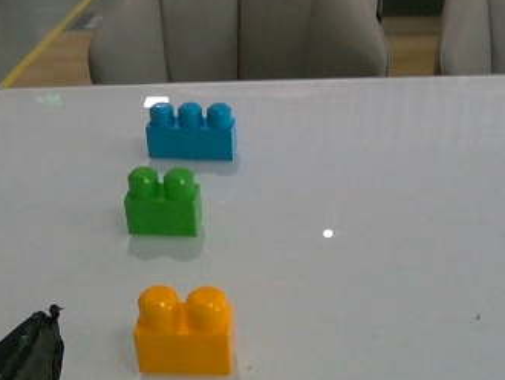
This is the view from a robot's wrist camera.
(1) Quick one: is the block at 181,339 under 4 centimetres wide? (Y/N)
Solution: N.
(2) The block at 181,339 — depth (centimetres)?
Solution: Its depth is about 40.3 centimetres.
